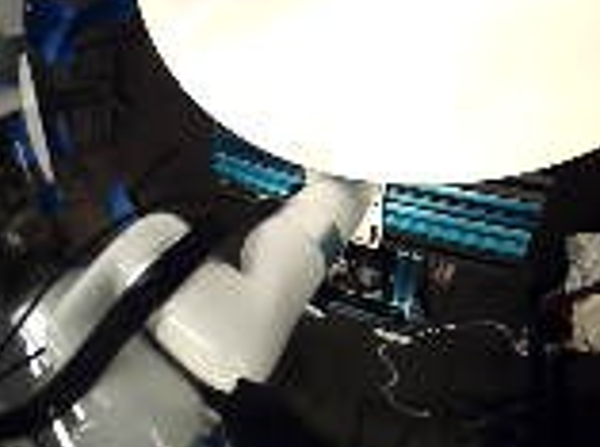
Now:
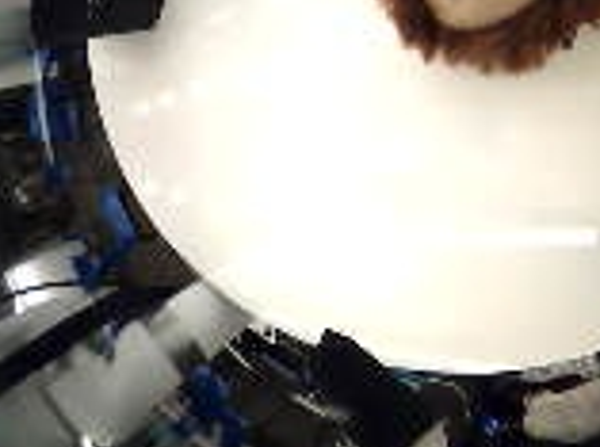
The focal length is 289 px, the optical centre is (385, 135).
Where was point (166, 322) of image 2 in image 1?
[301, 212]
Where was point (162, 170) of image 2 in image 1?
[280, 67]
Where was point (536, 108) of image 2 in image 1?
out of view
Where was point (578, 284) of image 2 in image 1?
out of view
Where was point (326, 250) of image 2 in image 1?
[485, 67]
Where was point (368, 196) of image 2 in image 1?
[518, 14]
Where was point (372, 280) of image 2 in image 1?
[522, 80]
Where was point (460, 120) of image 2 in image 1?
out of view
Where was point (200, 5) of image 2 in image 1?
out of view
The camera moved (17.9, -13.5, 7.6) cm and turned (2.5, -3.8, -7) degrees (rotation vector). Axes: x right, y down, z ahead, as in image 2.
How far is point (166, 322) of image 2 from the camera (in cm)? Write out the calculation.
Same point in image 1: (301, 212)
Lens distortion: too large to triangulate
Depth by eye ≈ 25.6 cm
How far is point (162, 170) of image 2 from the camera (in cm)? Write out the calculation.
Same point in image 1: (280, 67)
Lens distortion: too large to triangulate
Depth by eye ≈ 31.2 cm
